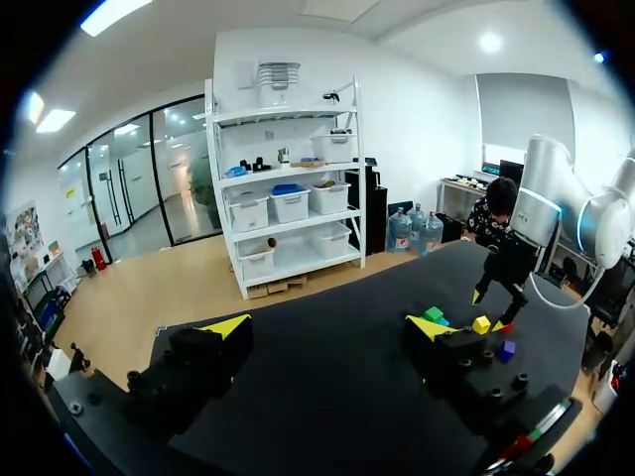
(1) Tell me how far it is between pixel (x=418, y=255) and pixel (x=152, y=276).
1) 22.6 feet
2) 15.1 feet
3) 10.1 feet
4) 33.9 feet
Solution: 3)
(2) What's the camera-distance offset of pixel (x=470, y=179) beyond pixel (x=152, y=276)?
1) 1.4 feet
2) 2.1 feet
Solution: 1)
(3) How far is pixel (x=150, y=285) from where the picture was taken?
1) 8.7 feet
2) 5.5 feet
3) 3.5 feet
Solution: 2)
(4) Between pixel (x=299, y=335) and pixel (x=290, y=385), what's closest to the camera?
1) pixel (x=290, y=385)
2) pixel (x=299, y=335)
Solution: 1)
